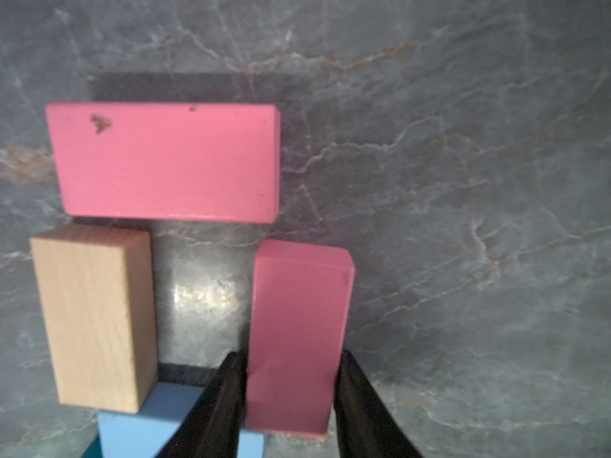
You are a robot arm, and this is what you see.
Could you tell me how long the tan wooden block at (92, 317) is in the real world (mm)? 61 millimetres
Checking: how far is the flat pink rectangular block at (301, 300) from my camera right now (mm)? 76 millimetres
distance camera the grey marbled tabletop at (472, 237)
[mm] 83 millimetres
Need depth of the tan wooden block at (92, 317) from the camera. [mm] 82 millimetres
